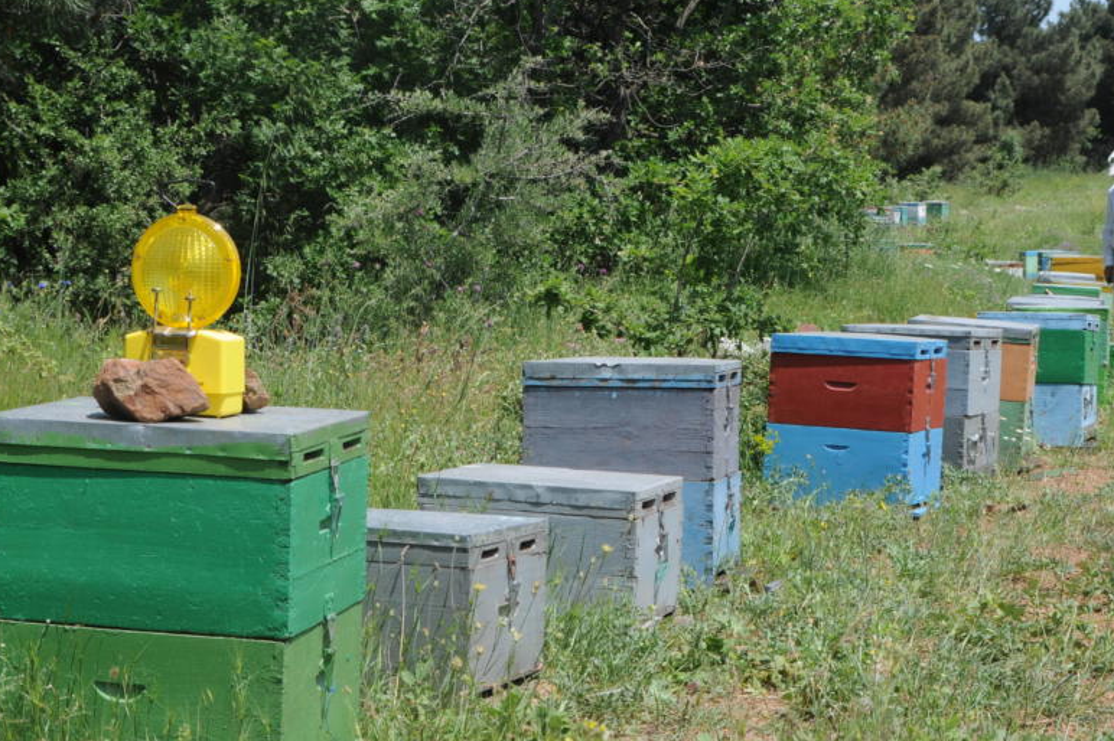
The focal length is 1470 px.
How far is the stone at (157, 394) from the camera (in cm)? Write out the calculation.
Endpoints: (93, 395), (206, 395)
Physical size ≈ 23.9 cm
Size in the image = 206 - 93 = 113 px
Depth = focal length * physical size / size in the image = 1470 * 23.9 / 113 = 310.9 cm
